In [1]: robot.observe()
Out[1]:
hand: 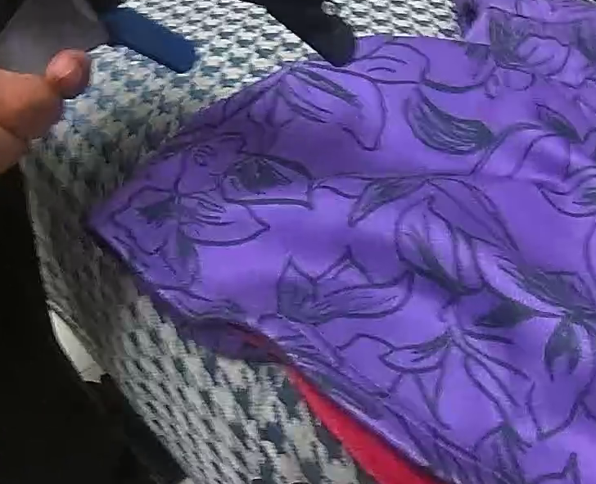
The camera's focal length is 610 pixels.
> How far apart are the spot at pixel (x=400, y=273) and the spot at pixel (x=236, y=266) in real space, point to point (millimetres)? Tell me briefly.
I'd say 66 millimetres.
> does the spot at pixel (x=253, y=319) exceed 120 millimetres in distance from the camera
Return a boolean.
True
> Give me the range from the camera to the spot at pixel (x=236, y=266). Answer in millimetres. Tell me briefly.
About 242 millimetres.
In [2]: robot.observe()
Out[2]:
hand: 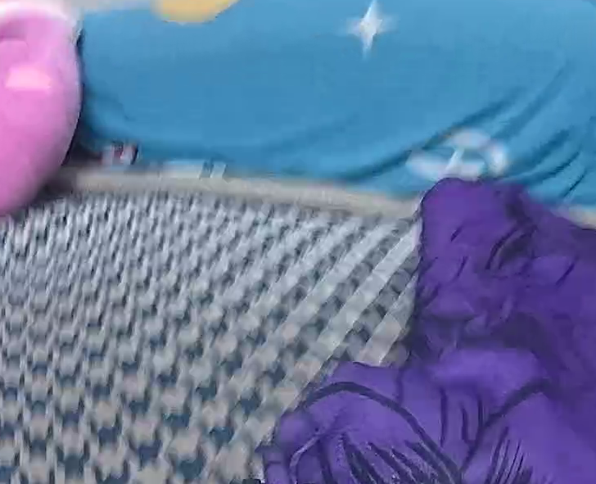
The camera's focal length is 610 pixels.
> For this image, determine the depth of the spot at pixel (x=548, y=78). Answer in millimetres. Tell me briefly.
Roughly 404 millimetres from the viewpoint.
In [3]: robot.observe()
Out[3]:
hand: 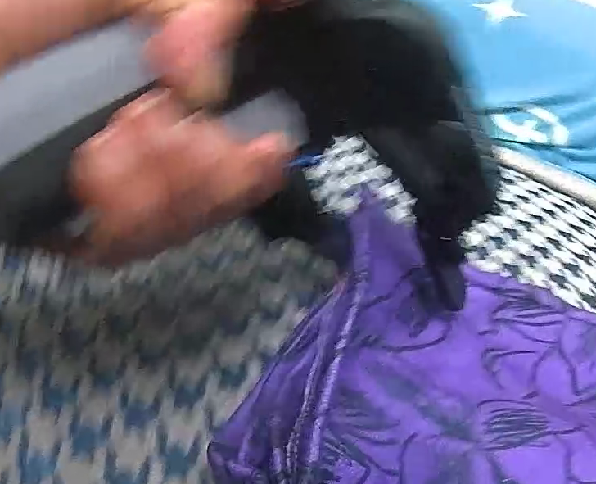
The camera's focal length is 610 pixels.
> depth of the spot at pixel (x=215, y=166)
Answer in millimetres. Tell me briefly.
Roughly 167 millimetres from the viewpoint.
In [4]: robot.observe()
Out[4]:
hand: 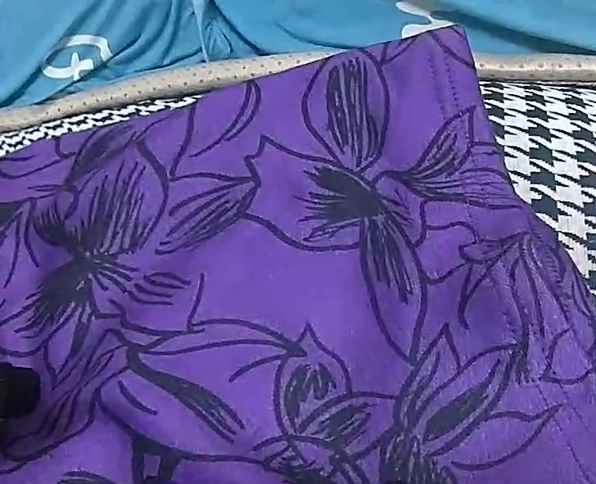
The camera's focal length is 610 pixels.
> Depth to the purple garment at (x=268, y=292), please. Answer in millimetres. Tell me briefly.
About 199 millimetres from the camera.
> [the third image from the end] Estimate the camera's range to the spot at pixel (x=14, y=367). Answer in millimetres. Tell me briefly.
The spot at pixel (x=14, y=367) sits about 315 millimetres away.
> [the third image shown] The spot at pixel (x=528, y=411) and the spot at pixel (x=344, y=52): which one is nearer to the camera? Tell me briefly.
The spot at pixel (x=344, y=52), by the look of it.
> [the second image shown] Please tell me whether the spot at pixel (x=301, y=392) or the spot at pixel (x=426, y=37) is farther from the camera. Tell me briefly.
The spot at pixel (x=426, y=37) is farther.
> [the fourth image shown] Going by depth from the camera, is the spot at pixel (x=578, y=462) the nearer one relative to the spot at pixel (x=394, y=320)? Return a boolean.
True
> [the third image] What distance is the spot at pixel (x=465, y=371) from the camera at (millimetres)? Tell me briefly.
Roughly 247 millimetres.
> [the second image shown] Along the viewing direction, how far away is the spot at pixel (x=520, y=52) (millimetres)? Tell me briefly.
Roughly 413 millimetres.
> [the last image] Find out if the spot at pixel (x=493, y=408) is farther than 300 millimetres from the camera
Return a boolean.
False
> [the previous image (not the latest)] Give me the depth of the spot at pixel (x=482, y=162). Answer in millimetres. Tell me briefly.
Looks like 206 millimetres.
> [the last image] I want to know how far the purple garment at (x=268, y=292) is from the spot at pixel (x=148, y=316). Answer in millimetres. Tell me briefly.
That's roughly 40 millimetres.
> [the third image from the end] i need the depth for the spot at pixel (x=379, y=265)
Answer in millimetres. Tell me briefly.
Approximately 370 millimetres.
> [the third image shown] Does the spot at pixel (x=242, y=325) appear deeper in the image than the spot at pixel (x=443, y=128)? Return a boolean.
True
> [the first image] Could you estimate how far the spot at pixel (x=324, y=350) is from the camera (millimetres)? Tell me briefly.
214 millimetres.
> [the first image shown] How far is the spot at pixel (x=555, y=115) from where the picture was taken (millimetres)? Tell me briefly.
The spot at pixel (x=555, y=115) sits about 279 millimetres away.
